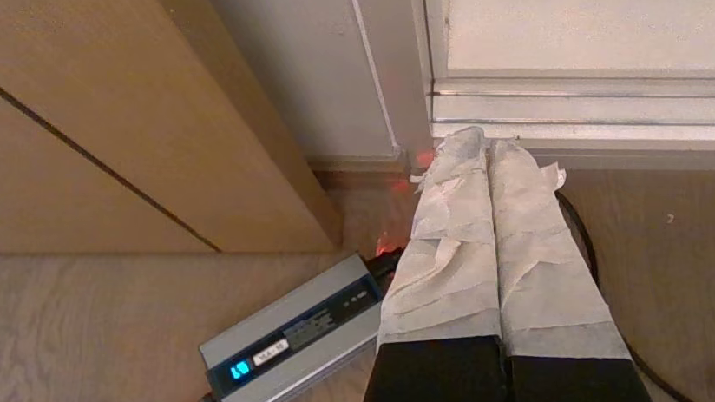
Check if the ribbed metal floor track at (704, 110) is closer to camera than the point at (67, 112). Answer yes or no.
No.
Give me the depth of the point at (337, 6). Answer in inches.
Approximately 17.7 in.
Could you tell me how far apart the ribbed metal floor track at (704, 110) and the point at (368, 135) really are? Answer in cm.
Approximately 40.8 cm.
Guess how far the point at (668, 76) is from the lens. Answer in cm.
Approximately 65.4 cm.
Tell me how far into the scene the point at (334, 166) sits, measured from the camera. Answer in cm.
Approximately 70.0 cm.
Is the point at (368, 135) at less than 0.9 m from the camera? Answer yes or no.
Yes.
